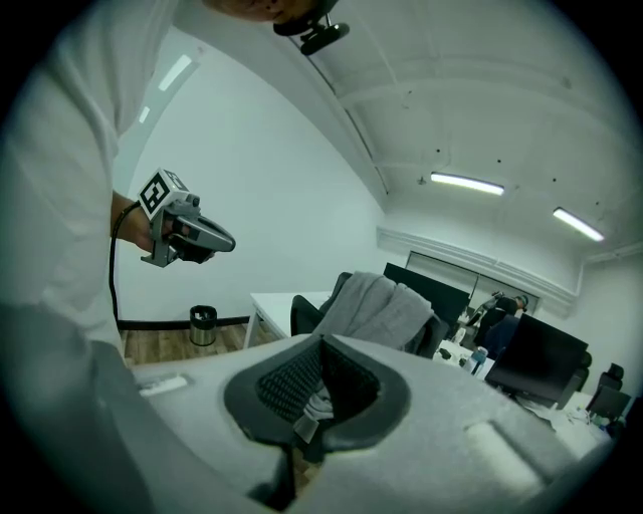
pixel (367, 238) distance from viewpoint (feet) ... 11.2
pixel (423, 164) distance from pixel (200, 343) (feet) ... 14.9
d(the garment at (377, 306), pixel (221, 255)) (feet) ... 5.0
